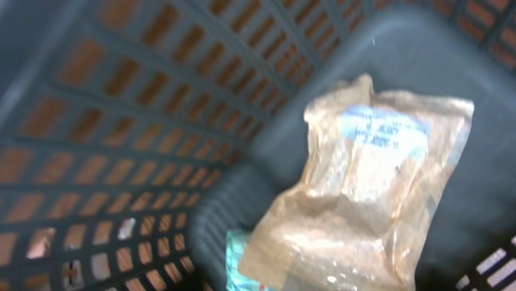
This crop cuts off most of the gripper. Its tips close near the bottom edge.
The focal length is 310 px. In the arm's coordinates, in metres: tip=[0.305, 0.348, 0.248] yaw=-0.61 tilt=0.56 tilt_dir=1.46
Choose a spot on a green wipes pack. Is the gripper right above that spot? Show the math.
Green wipes pack: pixel (244, 288)
Going straight down, the gripper lands at: (354, 216)
Offset right in the picture ≈ -0.111 m
Offset up in the picture ≈ -0.080 m
Picture right, in the arm's axes = (cos(yaw), sin(yaw)) = (cos(-0.61), sin(-0.61)) = (0.820, -0.573)
Picture up, in the arm's axes = (-sin(yaw), cos(yaw)) = (0.573, 0.820)
Move = offset right · picture right + offset up · picture up = -0.111 · (0.820, -0.573) + (-0.080) · (0.573, 0.820) = (-0.137, -0.002) m
New position = tip + move = (0.305, 0.348) + (-0.137, -0.002) = (0.168, 0.346) m
Distance to move = √((-0.137)² + (-0.002)²) = 0.137 m
Lined up (within 0.02 m)? 0.137 ≥ 0.02, so no
